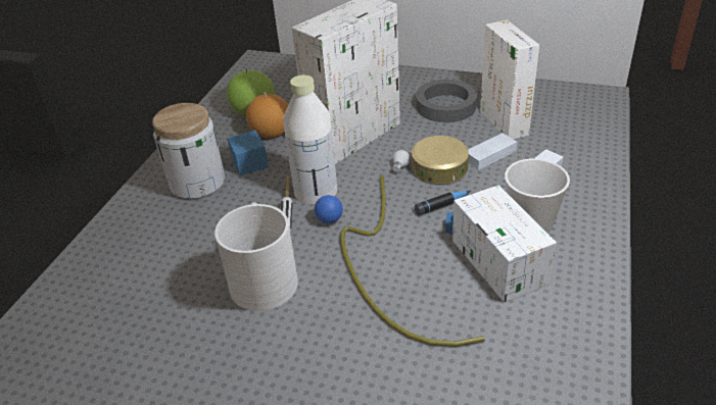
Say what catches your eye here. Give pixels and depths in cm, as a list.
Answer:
- mug (258, 268): 78.8 cm
- box (503, 243): 79.4 cm

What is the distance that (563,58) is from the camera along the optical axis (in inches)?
53.89

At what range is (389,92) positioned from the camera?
3.538 ft

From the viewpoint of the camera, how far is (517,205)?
84.5 centimetres

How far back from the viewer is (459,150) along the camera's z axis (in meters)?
1.006

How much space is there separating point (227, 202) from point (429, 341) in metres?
0.388

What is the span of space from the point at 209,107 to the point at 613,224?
70.7 cm

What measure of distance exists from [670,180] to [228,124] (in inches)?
56.55

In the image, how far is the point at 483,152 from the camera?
40.50 inches

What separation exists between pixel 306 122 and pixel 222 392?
0.357 metres

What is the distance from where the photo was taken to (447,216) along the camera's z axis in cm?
91.9

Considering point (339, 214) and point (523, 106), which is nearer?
point (339, 214)

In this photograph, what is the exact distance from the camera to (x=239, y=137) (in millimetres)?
1057

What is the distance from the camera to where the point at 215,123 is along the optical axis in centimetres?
116.8

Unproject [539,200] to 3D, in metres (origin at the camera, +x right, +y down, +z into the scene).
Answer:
(0.229, -0.003, 0.848)

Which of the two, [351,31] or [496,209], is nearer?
[496,209]

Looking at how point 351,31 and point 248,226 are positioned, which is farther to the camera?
point 351,31

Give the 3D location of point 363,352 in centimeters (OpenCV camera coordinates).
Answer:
(0.6, 17.0, 77.3)
